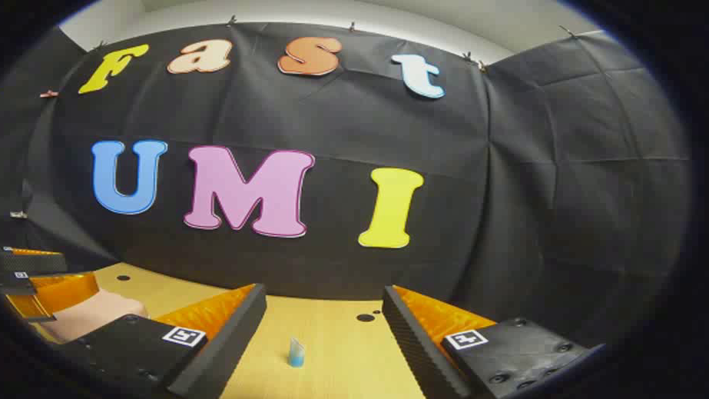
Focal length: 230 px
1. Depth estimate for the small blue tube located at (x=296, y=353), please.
0.383 metres
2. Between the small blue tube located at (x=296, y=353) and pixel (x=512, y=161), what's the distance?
0.989 metres
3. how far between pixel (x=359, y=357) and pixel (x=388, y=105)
0.817 metres
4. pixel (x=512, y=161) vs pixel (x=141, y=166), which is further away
Pixel (x=512, y=161)
